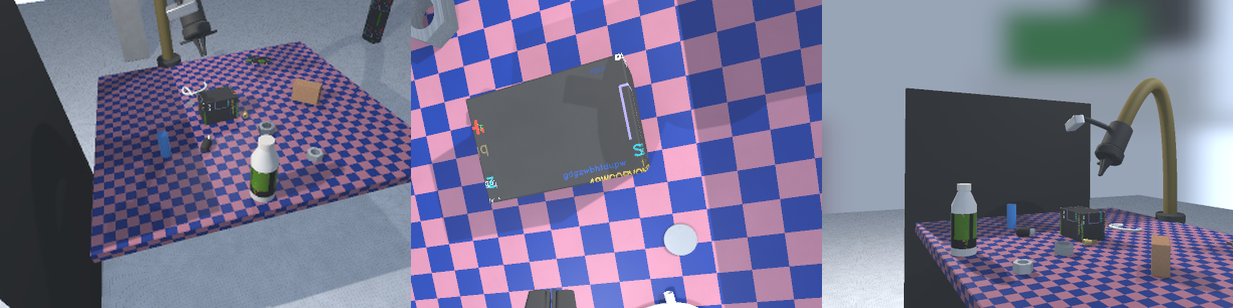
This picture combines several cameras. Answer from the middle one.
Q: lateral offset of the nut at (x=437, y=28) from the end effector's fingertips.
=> 9.3 cm to the left, more or less.
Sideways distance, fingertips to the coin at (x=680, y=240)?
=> It comes to 8.9 cm to the right.
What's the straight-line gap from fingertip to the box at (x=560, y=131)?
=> 10.7 cm from the fingertips.
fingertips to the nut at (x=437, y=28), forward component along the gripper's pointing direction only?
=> The nut at (x=437, y=28) is 21.2 cm ahead.
